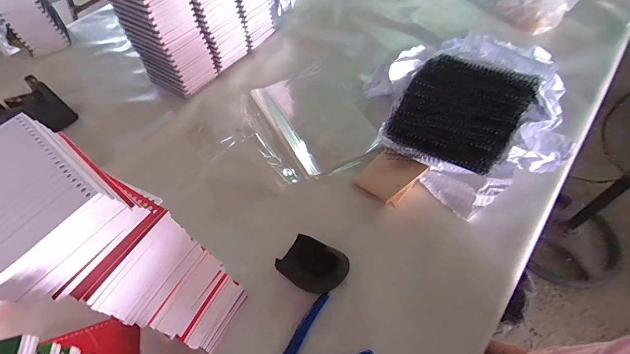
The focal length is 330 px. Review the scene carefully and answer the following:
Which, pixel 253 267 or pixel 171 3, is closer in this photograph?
pixel 253 267

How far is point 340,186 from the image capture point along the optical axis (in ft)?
1.70

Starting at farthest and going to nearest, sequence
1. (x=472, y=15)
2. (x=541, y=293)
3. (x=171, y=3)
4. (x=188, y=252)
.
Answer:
(x=541, y=293) > (x=472, y=15) > (x=171, y=3) > (x=188, y=252)

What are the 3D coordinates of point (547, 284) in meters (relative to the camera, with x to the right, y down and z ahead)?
(0.749, 0.348, 1.074)

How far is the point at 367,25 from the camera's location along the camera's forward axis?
76.5cm

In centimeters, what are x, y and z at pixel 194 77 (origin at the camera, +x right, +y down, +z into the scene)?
(-24.2, -20.0, 67.0)

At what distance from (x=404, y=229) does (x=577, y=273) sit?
3.125 feet

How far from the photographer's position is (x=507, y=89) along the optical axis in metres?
0.50

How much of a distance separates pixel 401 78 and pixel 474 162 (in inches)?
7.29

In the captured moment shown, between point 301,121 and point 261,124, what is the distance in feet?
0.25

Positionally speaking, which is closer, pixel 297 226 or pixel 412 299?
pixel 412 299

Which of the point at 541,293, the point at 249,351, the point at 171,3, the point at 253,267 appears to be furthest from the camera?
the point at 541,293

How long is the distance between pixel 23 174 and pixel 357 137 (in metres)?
0.44

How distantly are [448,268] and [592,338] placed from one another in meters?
0.92

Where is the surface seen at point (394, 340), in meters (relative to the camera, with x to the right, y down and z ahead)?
(0.093, 0.192, 0.389)

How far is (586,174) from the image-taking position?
1.05 meters

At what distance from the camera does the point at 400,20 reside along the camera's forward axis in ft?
2.58

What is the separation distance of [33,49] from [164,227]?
83.0cm

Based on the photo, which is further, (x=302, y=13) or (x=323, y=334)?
(x=302, y=13)

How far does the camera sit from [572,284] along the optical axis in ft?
3.46

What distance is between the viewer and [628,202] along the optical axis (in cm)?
110.8

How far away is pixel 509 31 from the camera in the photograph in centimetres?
71.0

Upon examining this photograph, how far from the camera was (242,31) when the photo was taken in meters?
0.71
